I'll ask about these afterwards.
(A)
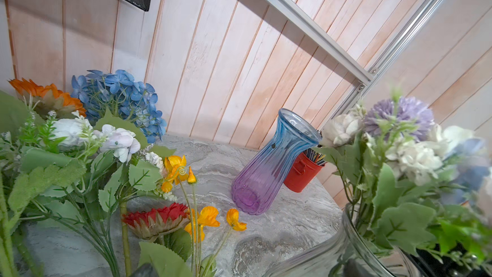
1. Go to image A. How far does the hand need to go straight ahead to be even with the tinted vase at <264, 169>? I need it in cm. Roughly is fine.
Roughly 29 cm.
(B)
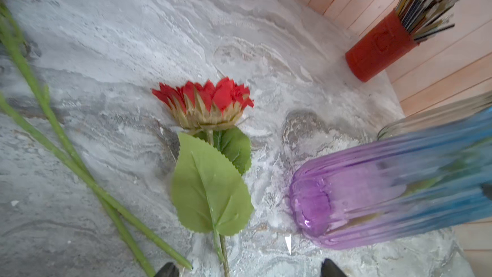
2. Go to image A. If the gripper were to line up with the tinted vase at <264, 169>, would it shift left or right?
Right.
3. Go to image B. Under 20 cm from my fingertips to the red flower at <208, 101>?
Yes.
